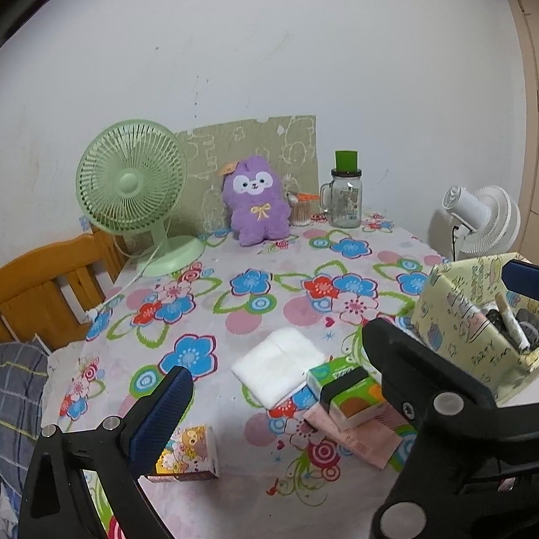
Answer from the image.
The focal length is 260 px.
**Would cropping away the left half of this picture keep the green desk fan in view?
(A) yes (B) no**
B

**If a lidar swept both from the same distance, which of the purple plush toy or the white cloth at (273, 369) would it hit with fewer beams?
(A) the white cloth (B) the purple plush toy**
A

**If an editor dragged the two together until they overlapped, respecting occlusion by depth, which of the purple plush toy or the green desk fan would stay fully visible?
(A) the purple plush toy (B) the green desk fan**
B

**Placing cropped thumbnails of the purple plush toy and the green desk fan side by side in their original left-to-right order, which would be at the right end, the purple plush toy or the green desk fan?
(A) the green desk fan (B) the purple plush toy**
B

